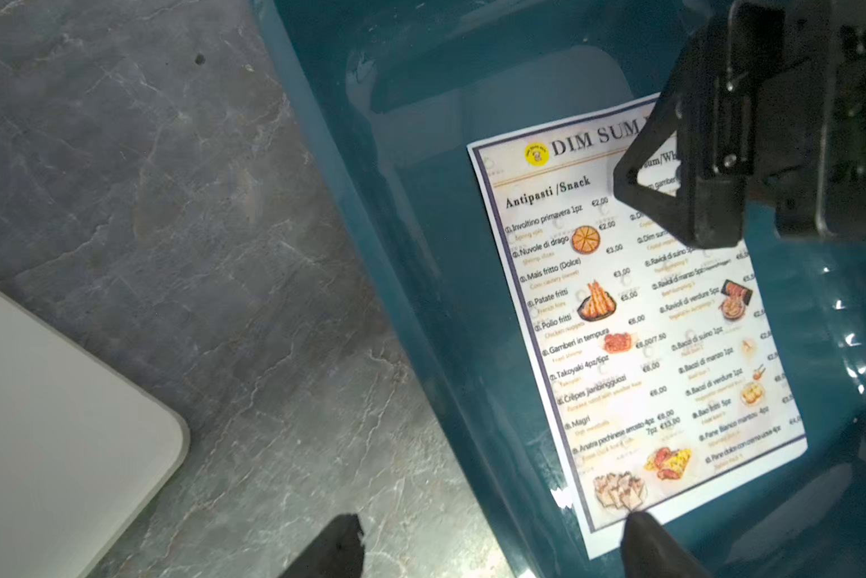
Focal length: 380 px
1. Identify whether the dark teal tray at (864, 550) is left or right of the gripper in the image. Answer in a sentence.
Aligning the TCP with the dark teal tray requires a shift to the right.
2. Based on the wrist camera, what up or down move of the end effector aligns it with the dark teal tray in cm? No need to be exact. Answer in a sentence.
According to the wrist camera, the dark teal tray sits relative to the claw's center line at 9 cm down.
3. If you want to line up with the menu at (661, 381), is it a left or a right move? Answer in a sentence.
In the photo, the menu is found to the right of the gripper.
4. In the direction the gripper is pointing, how far off is the dark teal tray in cm? No need to be exact. Answer in a sentence.
Moving straight along its axis, the tool tip reaches the level of the dark teal tray after 5 cm.
5. Along the approach vector, what's the offset from the TCP to the menu in cm? No need to be exact. Answer in a sentence.
In the gripper's forward direction, the gap from the tips to the menu measures 11 cm.
